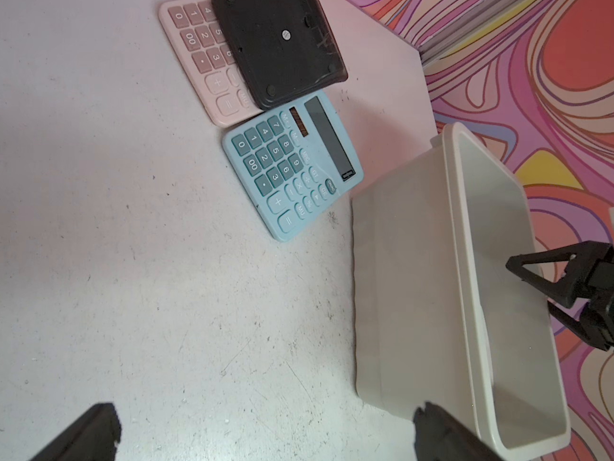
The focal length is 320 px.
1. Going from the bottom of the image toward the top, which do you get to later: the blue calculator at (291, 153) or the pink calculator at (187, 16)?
The pink calculator
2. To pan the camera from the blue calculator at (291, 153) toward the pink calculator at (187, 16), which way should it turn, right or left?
Left
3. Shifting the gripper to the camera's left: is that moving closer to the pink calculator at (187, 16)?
Yes
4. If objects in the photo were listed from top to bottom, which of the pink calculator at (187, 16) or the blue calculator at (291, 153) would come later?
The blue calculator
